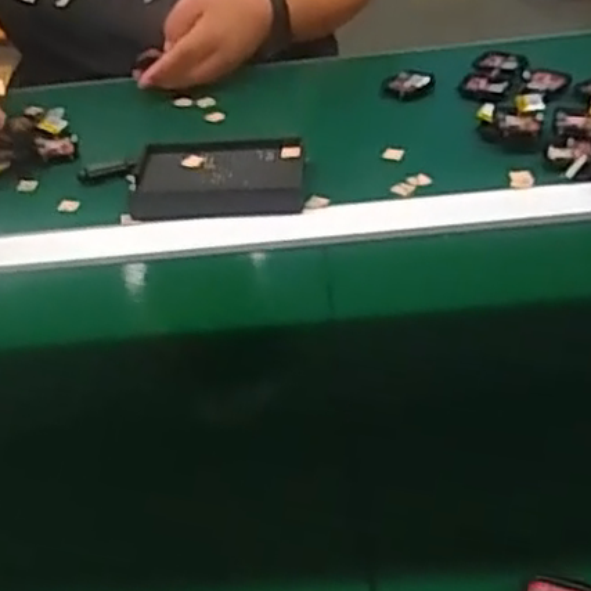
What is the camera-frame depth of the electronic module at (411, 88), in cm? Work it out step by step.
Edge pixels: (381, 86), (434, 86)
True span parallel to the image plane ≈ 5.0 cm
Span in the image = 434 − 381 = 53 px
Focal length ≈ 900 px
Distance from the camera = focal length × true span / span in the image = 900 × 5.0 / 53 = 84.9 cm
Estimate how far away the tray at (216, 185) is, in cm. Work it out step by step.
Edge pixels: (133, 184), (304, 176)
True span parallel to the image plane ≈ 14.0 cm
Span in the image = √((304 − 133)² + (184 − 176)²) = 171 px
Distance from the camera = focal length × true span / span in the image = 900 × 14.0 / 171 = 73.7 cm
